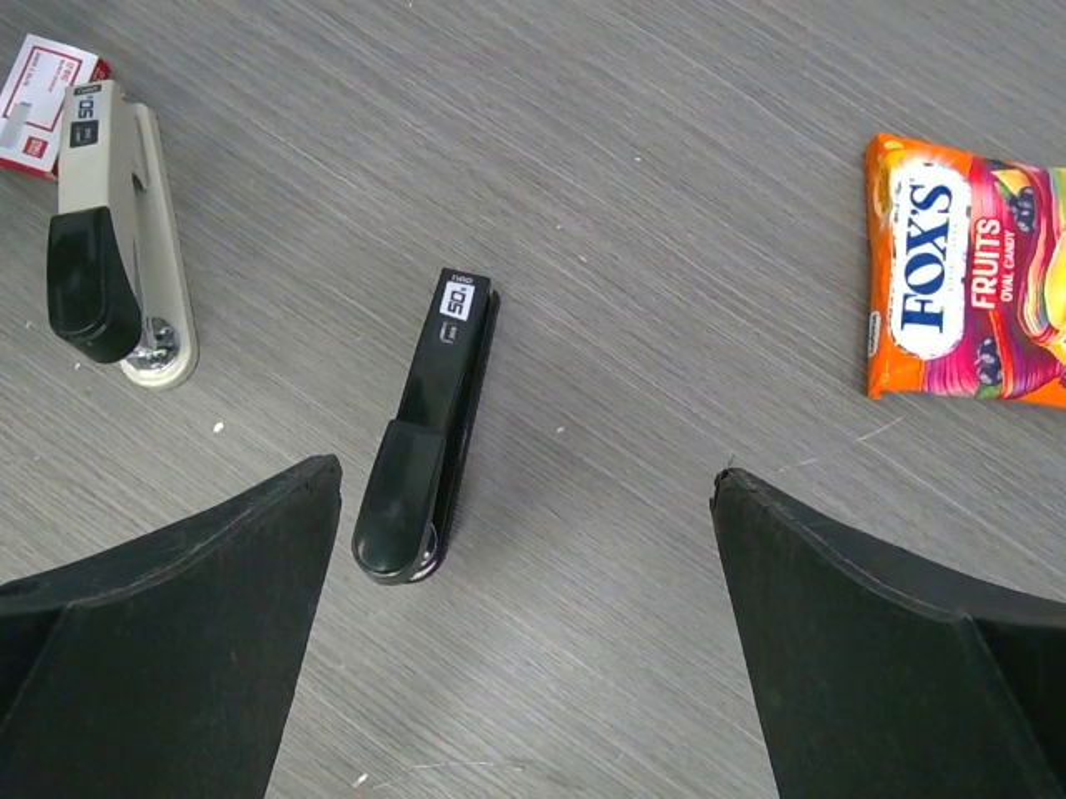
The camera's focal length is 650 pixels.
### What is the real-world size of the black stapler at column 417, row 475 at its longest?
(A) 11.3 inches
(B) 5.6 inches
(B)

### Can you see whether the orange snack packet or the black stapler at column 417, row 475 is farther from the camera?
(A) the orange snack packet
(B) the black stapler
(A)

